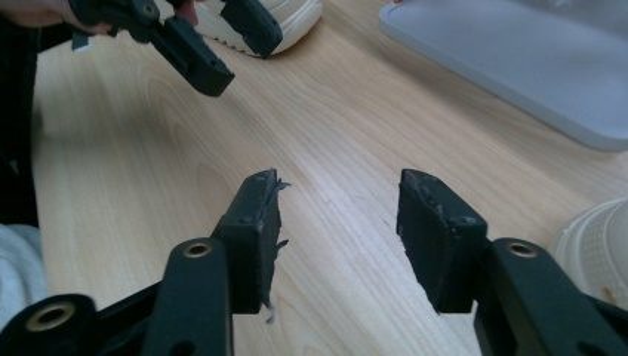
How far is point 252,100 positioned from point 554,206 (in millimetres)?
242

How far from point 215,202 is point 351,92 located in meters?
0.147

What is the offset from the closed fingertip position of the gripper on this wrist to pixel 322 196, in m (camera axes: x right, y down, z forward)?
(-0.003, 0.007, 0.111)

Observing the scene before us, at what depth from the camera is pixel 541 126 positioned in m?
0.230

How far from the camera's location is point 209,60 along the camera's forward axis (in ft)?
0.523

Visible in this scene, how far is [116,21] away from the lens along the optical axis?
0.149m

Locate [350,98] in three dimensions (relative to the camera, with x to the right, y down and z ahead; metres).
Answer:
(0.032, -0.068, 0.276)

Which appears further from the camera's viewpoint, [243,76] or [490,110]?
[243,76]

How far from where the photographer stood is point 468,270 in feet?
0.242

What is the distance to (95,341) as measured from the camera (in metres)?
0.056

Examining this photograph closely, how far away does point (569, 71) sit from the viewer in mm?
243

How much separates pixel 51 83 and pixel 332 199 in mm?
362

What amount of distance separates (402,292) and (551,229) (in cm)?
9.7

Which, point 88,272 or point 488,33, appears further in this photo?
point 488,33

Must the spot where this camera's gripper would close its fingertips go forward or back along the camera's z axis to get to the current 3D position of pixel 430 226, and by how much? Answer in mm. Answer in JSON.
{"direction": "back", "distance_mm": 32}

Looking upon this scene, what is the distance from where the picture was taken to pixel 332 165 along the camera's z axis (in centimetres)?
23.7

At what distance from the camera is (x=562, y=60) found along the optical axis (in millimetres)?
252

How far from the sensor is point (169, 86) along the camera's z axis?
1.066 feet

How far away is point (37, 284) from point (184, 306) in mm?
232

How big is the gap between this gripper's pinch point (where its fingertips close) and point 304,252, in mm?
99

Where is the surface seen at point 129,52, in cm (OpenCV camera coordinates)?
(-21.7, -14.7, 37.7)

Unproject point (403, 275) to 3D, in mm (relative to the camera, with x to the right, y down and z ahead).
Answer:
(52, 56, 185)

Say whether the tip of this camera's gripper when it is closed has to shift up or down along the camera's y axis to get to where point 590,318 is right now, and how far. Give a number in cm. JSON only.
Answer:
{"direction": "down", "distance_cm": 1.6}

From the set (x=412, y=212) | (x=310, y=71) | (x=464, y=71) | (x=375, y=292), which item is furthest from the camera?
(x=310, y=71)

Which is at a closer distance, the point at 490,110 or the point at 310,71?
the point at 490,110

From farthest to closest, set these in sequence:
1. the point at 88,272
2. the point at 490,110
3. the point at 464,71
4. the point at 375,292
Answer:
the point at 464,71, the point at 490,110, the point at 88,272, the point at 375,292

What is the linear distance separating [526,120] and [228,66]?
273 mm
